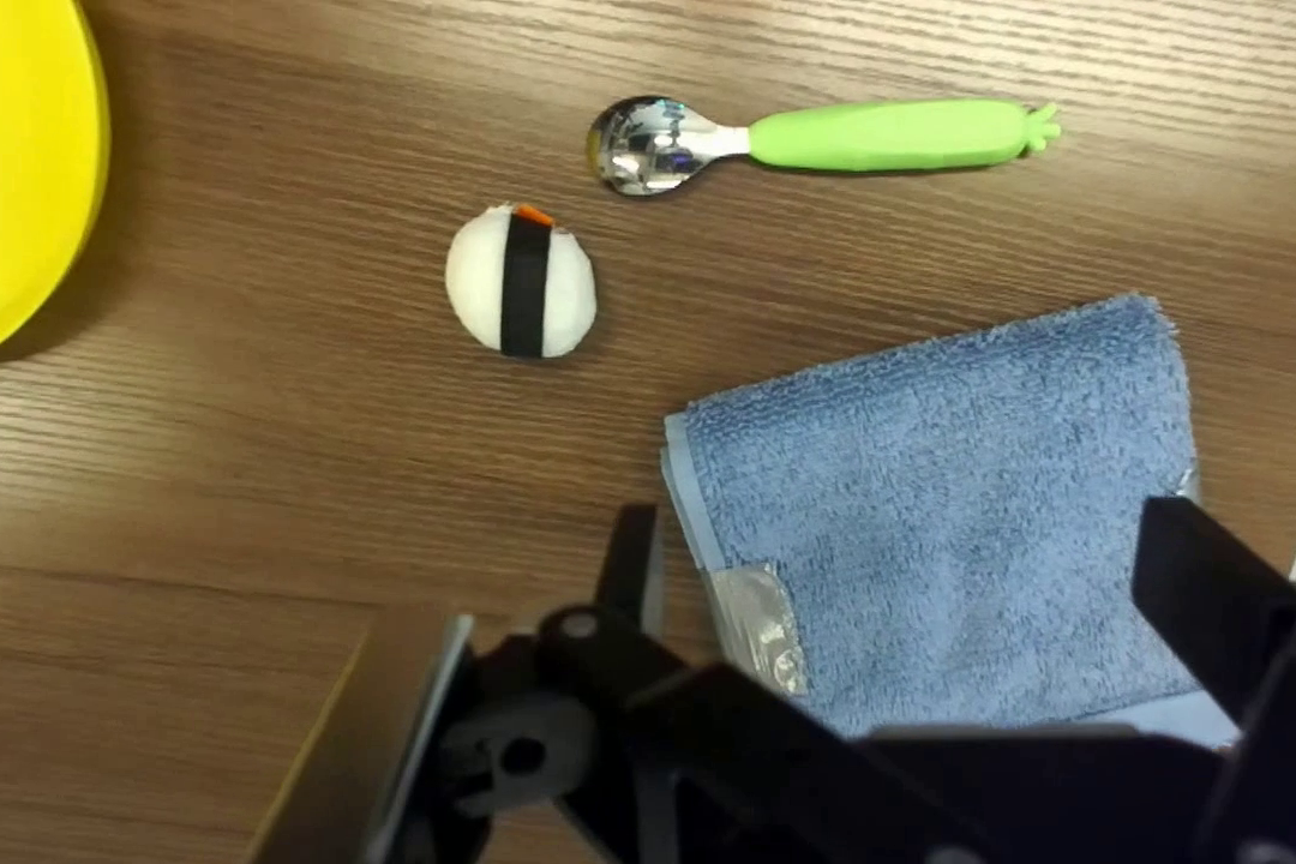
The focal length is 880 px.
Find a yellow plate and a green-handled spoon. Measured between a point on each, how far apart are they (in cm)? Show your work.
Yellow plate: at (45, 85), depth ~ 28.6 cm
Green-handled spoon: at (652, 145), depth ~ 29.2 cm
Gap across the image ~ 19.7 cm
Depth gap = 29.2 - 28.6 = 0.6 cm
Total distance = sqrt(gap across the image**2 + depth gap**2) = sqrt(19.7**2 + 0.6**2) = 19.7 cm
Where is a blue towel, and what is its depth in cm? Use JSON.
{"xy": [929, 472], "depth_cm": 30.1}
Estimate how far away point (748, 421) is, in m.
0.296
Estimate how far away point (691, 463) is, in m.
0.296
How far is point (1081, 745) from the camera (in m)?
0.095
